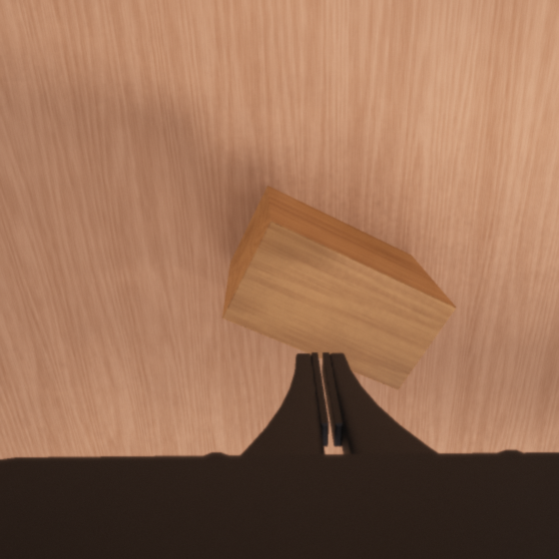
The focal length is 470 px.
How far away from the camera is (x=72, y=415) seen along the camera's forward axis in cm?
28.0

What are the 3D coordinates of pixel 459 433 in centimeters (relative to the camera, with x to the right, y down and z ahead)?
(11.3, 9.7, 29.8)

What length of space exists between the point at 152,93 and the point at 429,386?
0.22 meters

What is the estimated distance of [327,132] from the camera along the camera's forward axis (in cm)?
22.2

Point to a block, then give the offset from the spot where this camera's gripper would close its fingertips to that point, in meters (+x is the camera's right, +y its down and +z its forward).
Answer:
(332, 290), offset (0.012, -0.015, 0.077)

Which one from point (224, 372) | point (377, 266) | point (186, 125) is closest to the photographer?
point (377, 266)

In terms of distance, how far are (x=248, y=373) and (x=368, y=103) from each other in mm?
158

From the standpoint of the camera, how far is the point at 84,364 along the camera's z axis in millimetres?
266

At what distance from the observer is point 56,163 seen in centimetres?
22.2

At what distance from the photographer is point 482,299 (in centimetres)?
26.1

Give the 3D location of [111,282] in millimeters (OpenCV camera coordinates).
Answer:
(-88, 2, 247)

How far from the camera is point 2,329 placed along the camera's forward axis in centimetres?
25.6

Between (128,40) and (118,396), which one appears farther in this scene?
(118,396)

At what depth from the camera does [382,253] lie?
0.715 ft

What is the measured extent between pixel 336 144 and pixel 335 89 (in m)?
0.02

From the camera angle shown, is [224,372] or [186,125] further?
[224,372]

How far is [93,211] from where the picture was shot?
232 mm

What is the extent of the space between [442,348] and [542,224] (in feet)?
0.28
